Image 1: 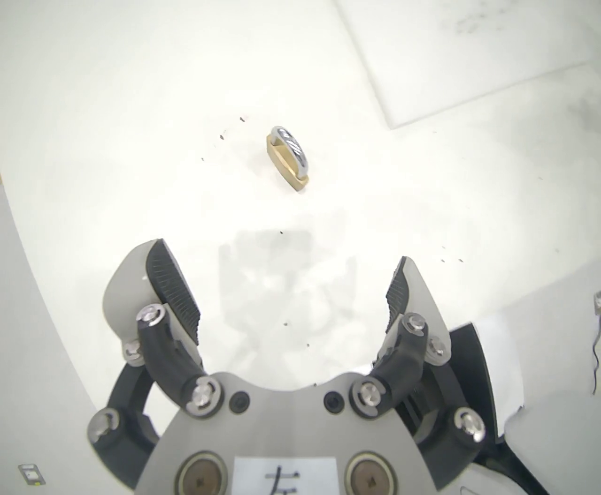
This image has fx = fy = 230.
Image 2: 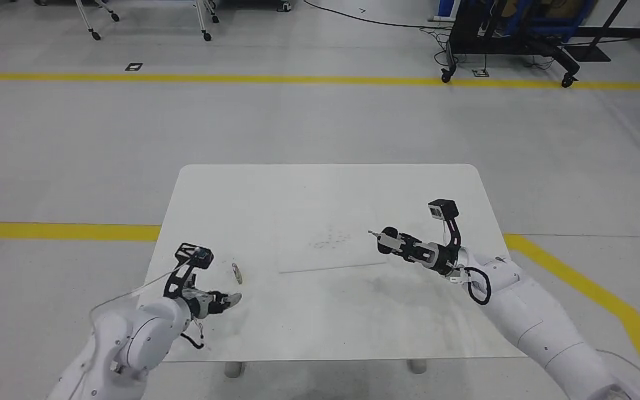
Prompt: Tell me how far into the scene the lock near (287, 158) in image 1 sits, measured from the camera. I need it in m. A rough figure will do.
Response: The depth is 0.18 m.

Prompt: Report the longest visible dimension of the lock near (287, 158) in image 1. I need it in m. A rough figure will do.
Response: It's about 0.05 m long.

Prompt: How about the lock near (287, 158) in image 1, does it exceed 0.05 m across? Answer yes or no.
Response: No.

